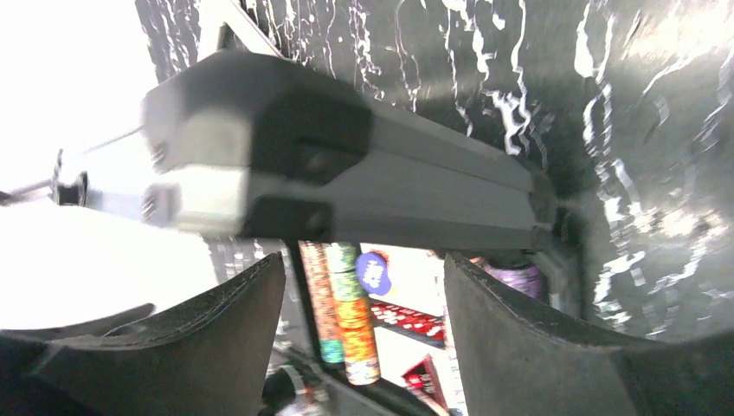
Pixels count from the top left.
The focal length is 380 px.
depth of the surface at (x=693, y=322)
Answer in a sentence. The distance between the lens and the surface at (x=693, y=322) is 23 centimetres.
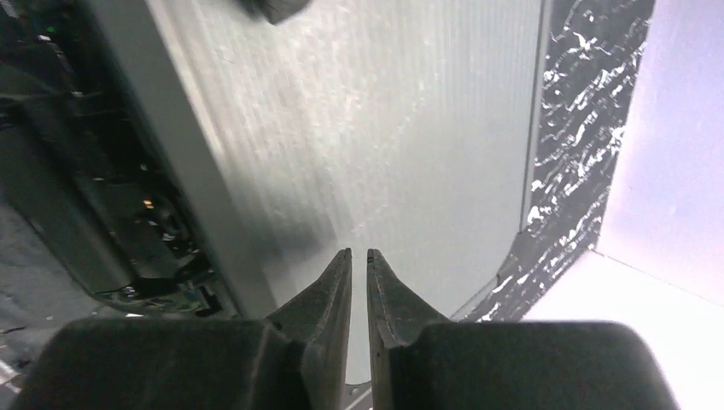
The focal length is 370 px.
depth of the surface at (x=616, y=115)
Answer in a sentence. The distance between the lens and the surface at (x=616, y=115) is 60 centimetres.
